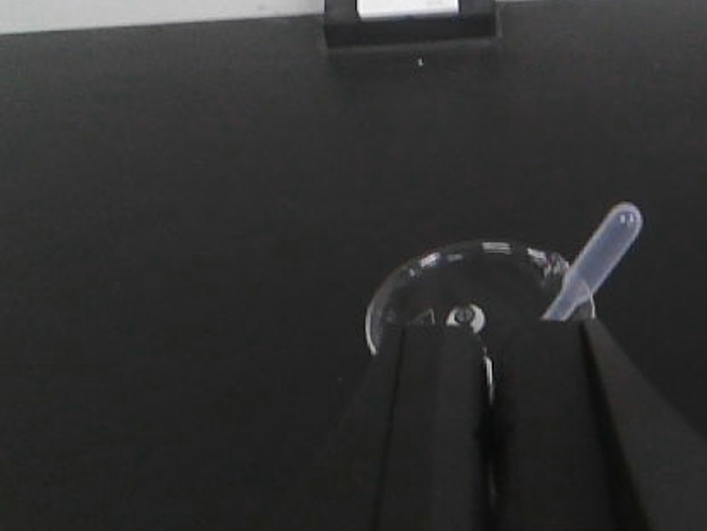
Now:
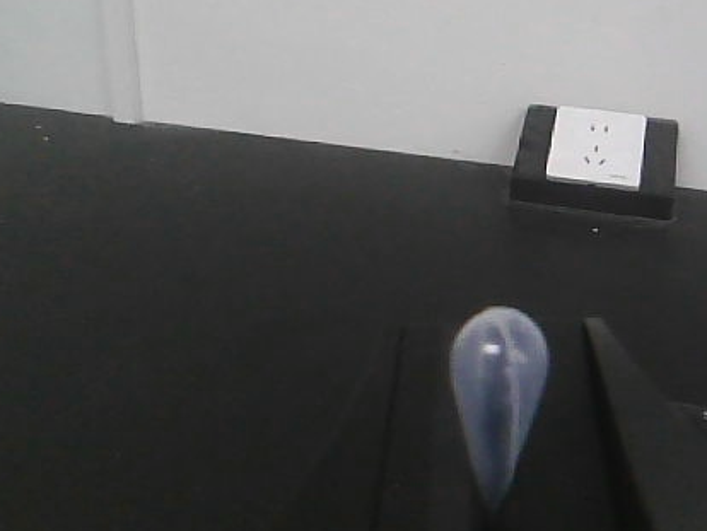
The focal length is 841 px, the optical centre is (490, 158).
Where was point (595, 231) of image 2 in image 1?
[420, 64]
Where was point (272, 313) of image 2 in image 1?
[75, 228]
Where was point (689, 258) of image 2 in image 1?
[517, 74]
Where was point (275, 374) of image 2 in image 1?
[86, 294]
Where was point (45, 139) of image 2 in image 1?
out of view
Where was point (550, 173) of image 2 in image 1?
[363, 13]
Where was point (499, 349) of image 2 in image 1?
moved
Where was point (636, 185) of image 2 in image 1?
[454, 7]
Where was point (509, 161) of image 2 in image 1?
[318, 7]
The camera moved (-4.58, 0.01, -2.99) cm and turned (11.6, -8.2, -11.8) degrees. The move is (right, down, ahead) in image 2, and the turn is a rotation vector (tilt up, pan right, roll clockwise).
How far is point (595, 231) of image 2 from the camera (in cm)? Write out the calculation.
Same point in image 1: (420, 64)
Lens distortion: small
With the camera's turn undone = (420, 64) rotated by (-11.6, 8.2, 11.8) degrees = (543, 234)
Shift in x = 543 − 595 = -52 px
Pixels from centre = 543 − 490 = 53 px
Depth = (focal length × move right − pixels from centre × move ahead) ÷ shift = (841 × (-4.58) − 53 × (-2.99)) ÷ (-52) = (-3851.78 − (-158.47)) ÷ (-52) = -3693.31 ÷ (-52) = 71.0 cm
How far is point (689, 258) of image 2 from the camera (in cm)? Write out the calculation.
Same point in image 1: (517, 74)
Lens distortion: small
With the camera's turn undone = (517, 74) rotated by (-11.6, 8.2, 11.8) degrees = (638, 264)
Shift in x = 638 − 689 = -51 px
Pixels from centre = 638 − 490 = 148 px
Depth = (focal length × move right − pixels from centre × move ahead) ÷ shift = (841 × (-4.58) − 148 × (-2.99)) ÷ (-51) = (-3851.78 − (-442.52)) ÷ (-51) = -3409.26 ÷ (-51) = 66.8 cm
